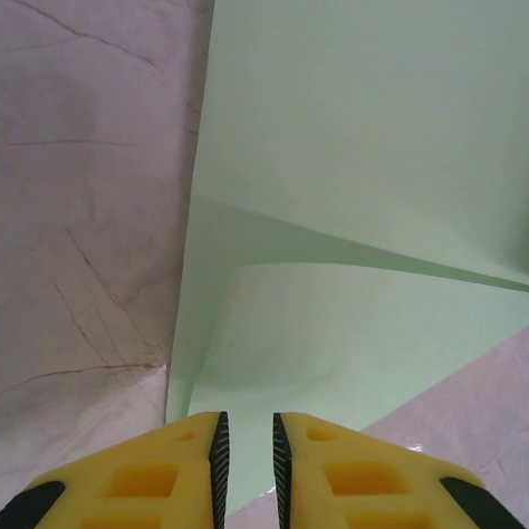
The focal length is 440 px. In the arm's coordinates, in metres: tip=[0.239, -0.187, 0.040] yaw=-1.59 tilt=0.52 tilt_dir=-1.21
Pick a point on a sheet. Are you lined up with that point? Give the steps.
Sheet: at (376, 166)
Where the gripper would land: (203, 380)
Error right in the picture ≈ 0.052 m
Error up in the picture ≈ 0.054 m
Picture right, in the arm's axes = (cos(yaw), sin(yaw)) = (cos(-1.59), sin(-1.59)) = (-0.019, -1.000)
Picture up, in the arm's axes = (-sin(yaw), cos(yaw)) = (1.000, -0.019)
Move = error right · picture right + error up · picture up = 0.052 · (-0.019, -1.000) + 0.054 · (1.000, -0.019) = (0.053, -0.053) m
Goal = tip + move = (0.239, -0.187) + (0.053, -0.053) = (0.292, -0.240) m
Distance to move = √(0.053² + (-0.053)²) = 0.075 m
Lined up (within 0.02 m)? 0.075 ≥ 0.02, so no
